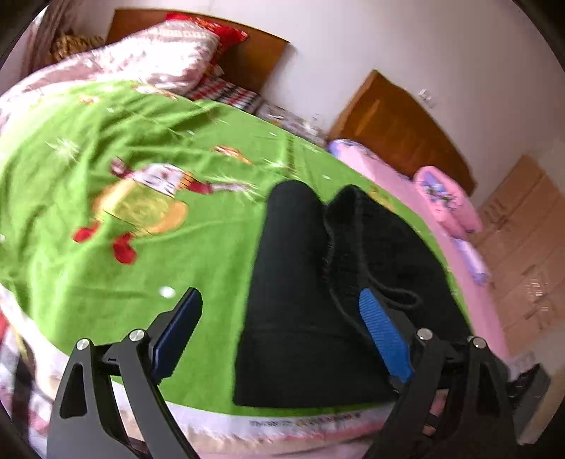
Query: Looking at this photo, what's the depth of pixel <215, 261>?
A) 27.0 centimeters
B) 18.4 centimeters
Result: B
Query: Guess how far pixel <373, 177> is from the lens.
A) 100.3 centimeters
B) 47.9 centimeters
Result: A
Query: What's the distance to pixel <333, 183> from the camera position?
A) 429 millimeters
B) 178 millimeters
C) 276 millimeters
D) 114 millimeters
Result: A
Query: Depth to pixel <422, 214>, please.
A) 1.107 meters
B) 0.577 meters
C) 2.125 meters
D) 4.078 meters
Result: A
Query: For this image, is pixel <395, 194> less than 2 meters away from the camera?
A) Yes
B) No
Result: A
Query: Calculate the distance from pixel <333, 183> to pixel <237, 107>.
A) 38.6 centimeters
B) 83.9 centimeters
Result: B
